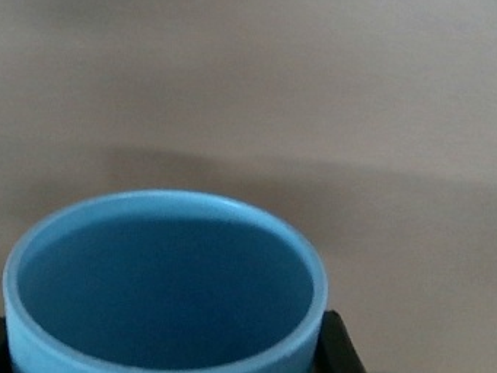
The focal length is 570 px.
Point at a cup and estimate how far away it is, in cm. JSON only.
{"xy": [166, 308], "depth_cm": 17.1}
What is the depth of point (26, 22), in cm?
20.9
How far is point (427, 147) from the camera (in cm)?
20.5
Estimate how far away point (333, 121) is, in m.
0.206
